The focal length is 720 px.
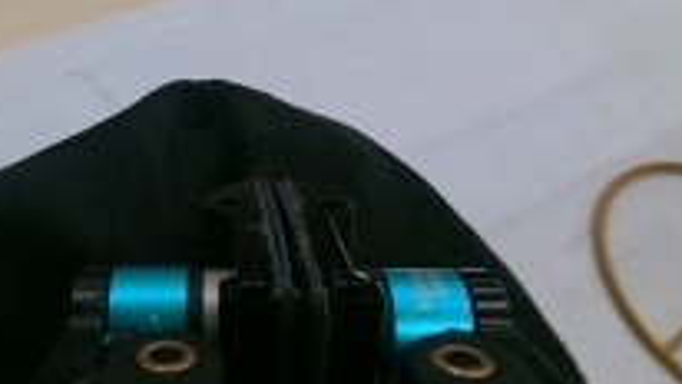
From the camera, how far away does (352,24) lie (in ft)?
1.478

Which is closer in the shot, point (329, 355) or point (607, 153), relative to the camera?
point (329, 355)

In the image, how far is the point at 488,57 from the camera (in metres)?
0.473

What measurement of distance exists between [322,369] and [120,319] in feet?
0.081

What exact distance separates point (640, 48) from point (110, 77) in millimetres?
361

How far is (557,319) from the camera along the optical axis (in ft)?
1.207

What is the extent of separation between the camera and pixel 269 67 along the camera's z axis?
0.404 m

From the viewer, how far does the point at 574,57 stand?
0.501m

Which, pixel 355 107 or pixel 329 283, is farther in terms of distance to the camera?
pixel 355 107

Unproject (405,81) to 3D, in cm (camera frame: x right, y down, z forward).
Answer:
(3.5, -6.4, 43.5)

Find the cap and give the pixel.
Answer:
(1,292)

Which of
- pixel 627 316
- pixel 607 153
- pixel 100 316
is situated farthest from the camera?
pixel 607 153

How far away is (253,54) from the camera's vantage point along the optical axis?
0.407 m

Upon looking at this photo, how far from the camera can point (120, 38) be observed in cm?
38.1

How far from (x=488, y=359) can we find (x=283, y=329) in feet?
0.073

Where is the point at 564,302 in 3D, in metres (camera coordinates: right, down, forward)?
(0.106, 0.054, 0.376)

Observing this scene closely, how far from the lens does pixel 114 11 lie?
413mm

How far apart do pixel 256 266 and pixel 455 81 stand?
0.376m
